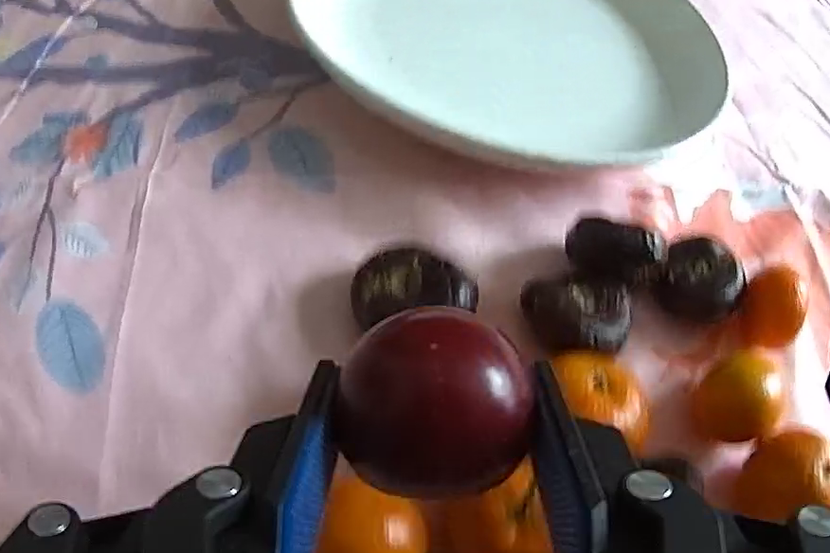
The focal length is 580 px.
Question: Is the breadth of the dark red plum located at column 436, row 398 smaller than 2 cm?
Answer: nope

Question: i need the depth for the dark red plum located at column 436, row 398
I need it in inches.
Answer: I'd say 3.8 in.

